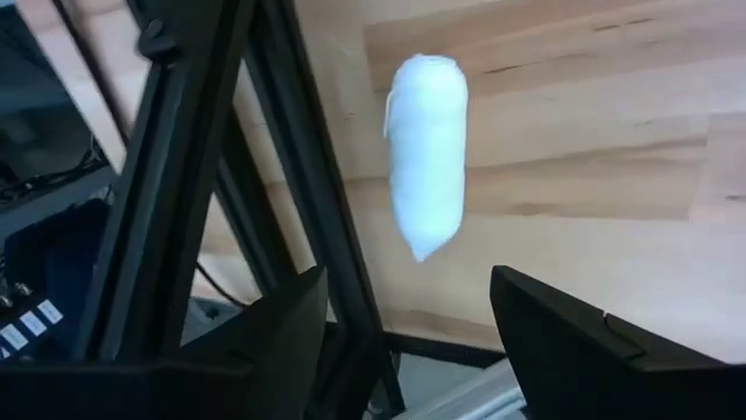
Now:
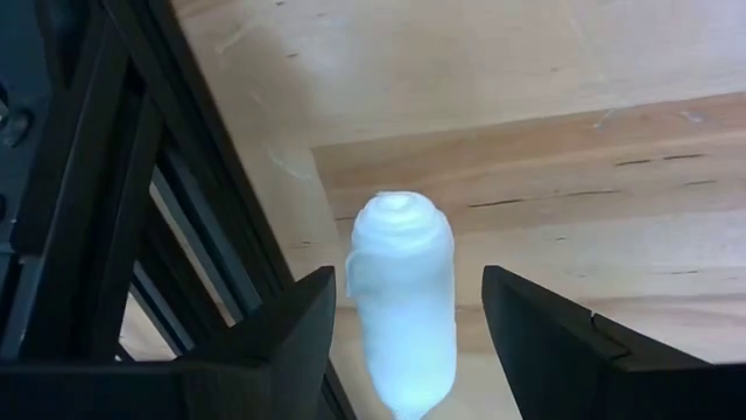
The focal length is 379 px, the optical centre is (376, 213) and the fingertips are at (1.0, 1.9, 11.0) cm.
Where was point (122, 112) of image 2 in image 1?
out of view
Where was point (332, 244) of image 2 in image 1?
[370, 115]
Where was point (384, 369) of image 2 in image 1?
[406, 197]
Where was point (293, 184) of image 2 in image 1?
[344, 61]
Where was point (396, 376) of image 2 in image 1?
[417, 204]
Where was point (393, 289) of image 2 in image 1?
[420, 123]
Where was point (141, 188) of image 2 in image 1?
[236, 58]
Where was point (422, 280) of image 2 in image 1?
[442, 113]
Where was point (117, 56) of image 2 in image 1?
out of view
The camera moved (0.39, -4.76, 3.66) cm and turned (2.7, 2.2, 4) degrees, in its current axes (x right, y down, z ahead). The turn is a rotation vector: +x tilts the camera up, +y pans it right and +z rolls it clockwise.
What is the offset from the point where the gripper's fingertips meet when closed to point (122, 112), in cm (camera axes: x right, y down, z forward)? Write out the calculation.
Match in image 1: out of view, so can't triangulate
Depth ~ 9.7 cm
Right of the camera = (x - centre x) * depth / focal length = (122 - 376) * 9.7 / 379 = -6.5 cm
Down from the camera = (y - centre y) * depth / focal length = (112 - 213) * 9.7 / 379 = -2.6 cm
Offset = (right, down, depth) - fingertips = (-6.5, -2.6, 9.7) - (1.0, 1.9, 11.0) = (-7.5, -4.5, -1.3) cm
Is that point where the fingertips would close? no
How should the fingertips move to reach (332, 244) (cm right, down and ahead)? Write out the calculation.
Match in image 1: (370, 115)
Lens distortion: small
Corrected for the turn = (370, 115) rotated by (-2.7, -2.2, -4) degrees = (349, 135)
Shift in y = 135 - 244 = -109 px
Pixels from centre = 135 - 213 = -78 px
Depth = (focal length * move down - pixels from centre * move ahead) / shift = (379 * (-4.76) - (-78) * 3.66) / (-109) = (-1804.04 - (-285.48)) / (-109) = -1518.56 / (-109) = 13.9 cm
Right of the camera = (x - centre x) * depth / focal length = (332 - 376) * 13.9 / 379 = -1.6 cm
Down from the camera = (y - centre y) * depth / focal length = (244 - 213) * 13.9 / 379 = 1.1 cm
Offset = (right, down, depth) - fingertips = (-1.6, 1.1, 13.9) - (1.0, 1.9, 11.0) = (-2.6, -0.8, 2.9) cm
Is that point where the fingertips would close? no
